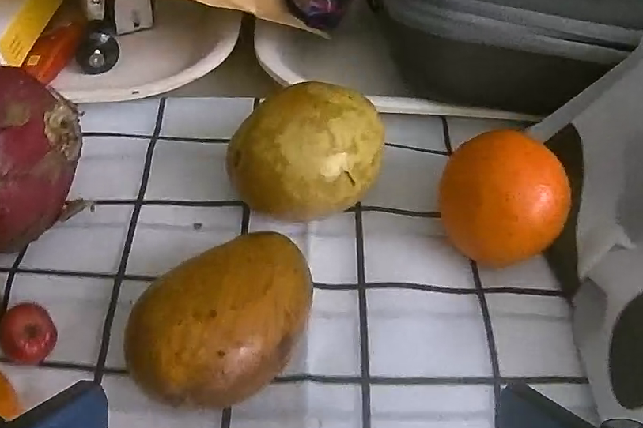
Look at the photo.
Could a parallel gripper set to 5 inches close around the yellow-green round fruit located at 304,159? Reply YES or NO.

YES

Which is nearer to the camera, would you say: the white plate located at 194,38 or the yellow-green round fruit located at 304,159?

the yellow-green round fruit

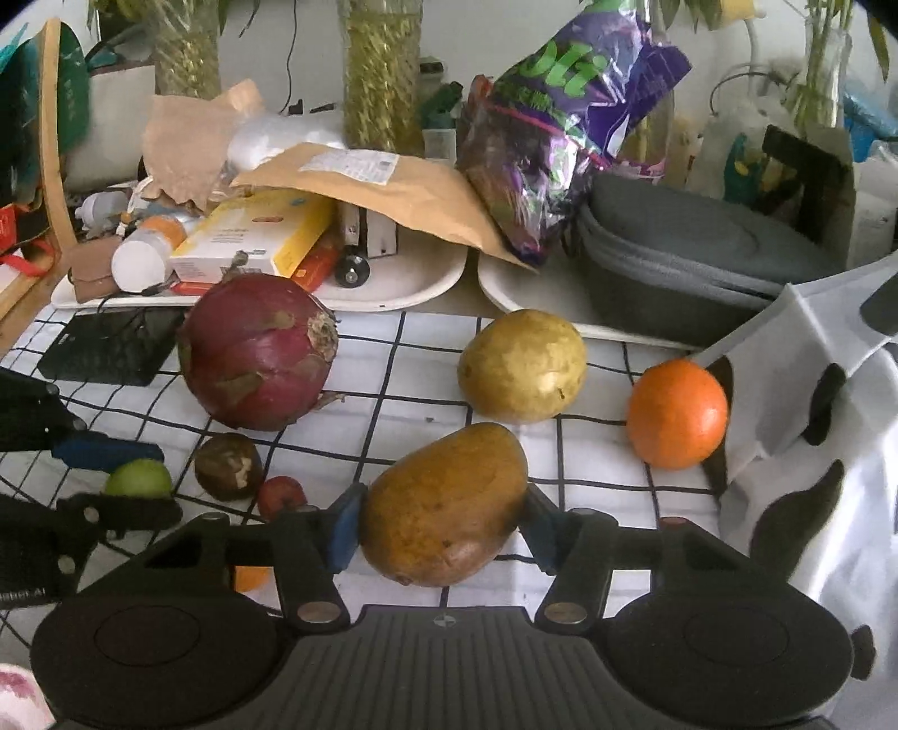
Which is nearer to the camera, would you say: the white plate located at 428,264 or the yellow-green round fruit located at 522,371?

the yellow-green round fruit

